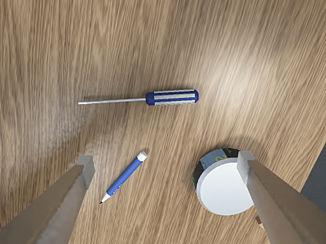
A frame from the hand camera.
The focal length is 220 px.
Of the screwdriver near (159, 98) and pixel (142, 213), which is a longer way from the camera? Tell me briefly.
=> Pixel (142, 213) lies farther out.
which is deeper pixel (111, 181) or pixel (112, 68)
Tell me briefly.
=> Farther: pixel (111, 181)
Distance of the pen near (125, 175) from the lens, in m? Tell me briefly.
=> That's 0.289 m.
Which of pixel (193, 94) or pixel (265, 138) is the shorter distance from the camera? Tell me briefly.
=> Pixel (193, 94) is closer to the camera.
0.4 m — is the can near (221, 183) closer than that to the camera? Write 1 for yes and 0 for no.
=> 1
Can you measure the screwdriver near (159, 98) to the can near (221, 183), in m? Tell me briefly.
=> About 0.127 m apart.
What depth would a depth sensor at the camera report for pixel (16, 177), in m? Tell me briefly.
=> Pixel (16, 177) sits about 0.295 m away.
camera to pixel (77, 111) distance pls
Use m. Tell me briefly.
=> It's 0.269 m away.
